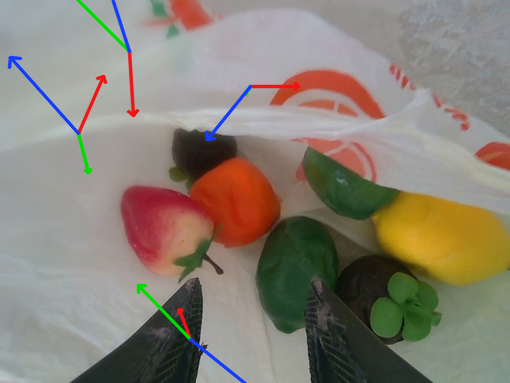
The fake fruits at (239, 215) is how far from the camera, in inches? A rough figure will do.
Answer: About 10 inches.
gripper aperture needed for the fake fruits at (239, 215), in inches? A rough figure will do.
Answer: Roughly 2 inches.
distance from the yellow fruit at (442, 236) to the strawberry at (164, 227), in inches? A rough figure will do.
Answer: The distance is about 7 inches.
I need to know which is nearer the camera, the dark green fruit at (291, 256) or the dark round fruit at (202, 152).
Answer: That's the dark green fruit.
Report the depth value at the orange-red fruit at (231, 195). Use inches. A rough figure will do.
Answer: The depth is 10 inches.
